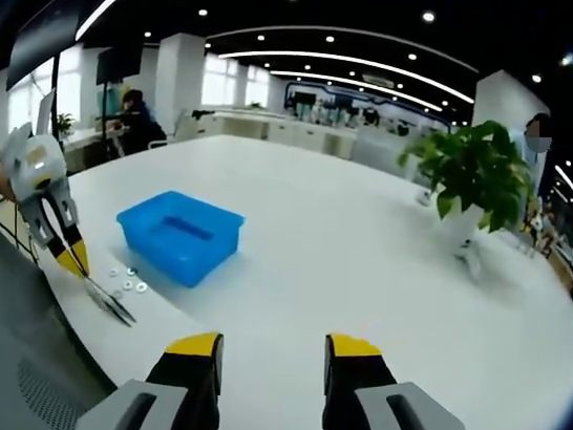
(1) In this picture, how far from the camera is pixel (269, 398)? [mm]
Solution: Approximately 145mm.
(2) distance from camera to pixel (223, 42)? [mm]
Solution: 3647mm, roughly.
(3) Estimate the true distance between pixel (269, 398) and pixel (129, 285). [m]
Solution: 0.213m or so.
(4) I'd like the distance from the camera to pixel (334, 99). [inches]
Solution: About 190.9in.
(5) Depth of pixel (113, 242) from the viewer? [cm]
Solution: The camera is 28.0cm from pixel (113, 242).
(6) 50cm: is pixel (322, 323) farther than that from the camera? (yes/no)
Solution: No.
